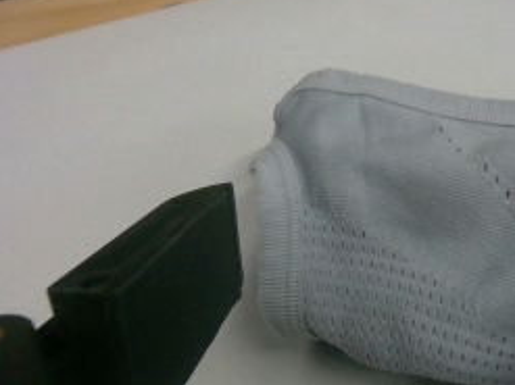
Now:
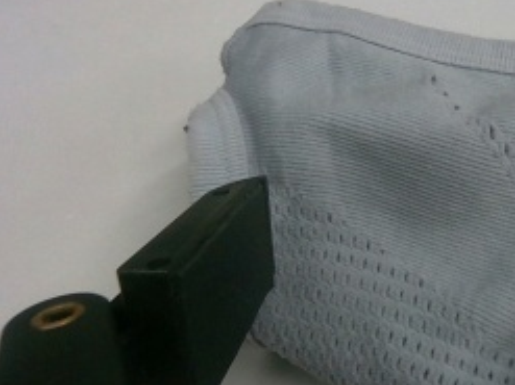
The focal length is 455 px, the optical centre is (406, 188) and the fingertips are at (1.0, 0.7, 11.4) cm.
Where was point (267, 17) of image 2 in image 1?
[310, 84]
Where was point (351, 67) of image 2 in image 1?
[377, 121]
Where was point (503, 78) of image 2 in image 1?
[494, 127]
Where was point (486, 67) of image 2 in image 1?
[481, 120]
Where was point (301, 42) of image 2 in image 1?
[338, 103]
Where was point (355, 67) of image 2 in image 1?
[380, 121]
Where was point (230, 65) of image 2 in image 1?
[282, 121]
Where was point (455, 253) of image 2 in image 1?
[460, 259]
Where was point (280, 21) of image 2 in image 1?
[321, 88]
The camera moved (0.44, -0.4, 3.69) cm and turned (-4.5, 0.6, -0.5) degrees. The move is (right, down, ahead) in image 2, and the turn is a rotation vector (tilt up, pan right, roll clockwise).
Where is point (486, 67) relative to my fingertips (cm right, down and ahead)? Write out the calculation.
Same point in image 1: (481, 120)
Lens distortion: small
Corrected for the turn = (481, 120) rotated by (4.5, -0.6, 0.5) degrees = (478, 84)
Shift in y = 84 - 67 = 17 px
Pixels from centre = 84 - 188 = -104 px
Depth = (focal length * move down - pixels from centre * move ahead) / shift = (455 * (-0.4) - (-104) * 3.69) / 17 = (-182 - (-383.76)) / 17 = 201.76 / 17 = 11.9 cm
Right of the camera = (x - centre x) * depth / focal length = (486 - 406) * 11.9 / 455 = 2.1 cm
Down from the camera = (y - centre y) * depth / focal length = (67 - 188) * 11.9 / 455 = -3.2 cm
Offset = (right, down, depth) - fingertips = (2.1, -3.2, 11.9) - (1.0, 0.7, 11.4) = (1.1, -3.9, 0.5) cm
Between the fingers? no
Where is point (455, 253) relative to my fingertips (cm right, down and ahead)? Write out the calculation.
Same point in image 1: (460, 259)
Lens distortion: small
Corrected for the turn = (460, 259) rotated by (4.5, -0.6, 0.5) degrees = (454, 223)
Shift in y = 223 - 253 = -30 px
Pixels from centre = 223 - 188 = 35 px
Depth = (focal length * move down - pixels from centre * move ahead) / shift = (455 * (-0.4) - 35 * 3.69) / (-30) = (-182 - 129.15) / (-30) = -311.15 / (-30) = 10.4 cm
Right of the camera = (x - centre x) * depth / focal length = (455 - 406) * 10.4 / 455 = 1.1 cm
Down from the camera = (y - centre y) * depth / focal length = (253 - 188) * 10.4 / 455 = 1.5 cm
Offset = (right, down, depth) - fingertips = (1.1, 1.5, 10.4) - (1.0, 0.7, 11.4) = (0.1, 0.8, -1.0) cm
Between the fingers? yes
